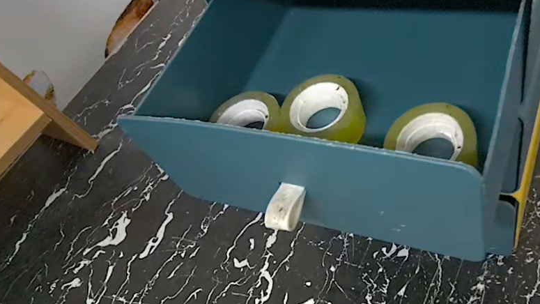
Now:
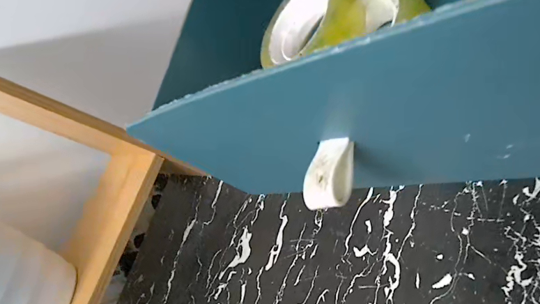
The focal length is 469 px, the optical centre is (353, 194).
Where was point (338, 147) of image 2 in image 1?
[296, 191]
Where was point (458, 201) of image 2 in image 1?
[332, 243]
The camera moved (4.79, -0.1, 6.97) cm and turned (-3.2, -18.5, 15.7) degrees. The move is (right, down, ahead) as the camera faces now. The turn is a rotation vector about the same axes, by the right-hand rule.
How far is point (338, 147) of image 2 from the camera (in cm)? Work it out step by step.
In image 1: (296, 191)
Lens distortion: small
Corrected for the turn = (296, 191) rotated by (3.2, 18.5, -15.7) degrees = (445, 159)
Disparity in x = 445 - 338 = 107 px
Pixels from centre = 445 - 353 = 92 px
Depth = (focal length * move right - pixels from centre * move ahead) / disparity = (469 * 4.79 - 92 * 6.97) / 107 = (2246.51 - 641.24) / 107 = 1605.27 / 107 = 15.0 cm
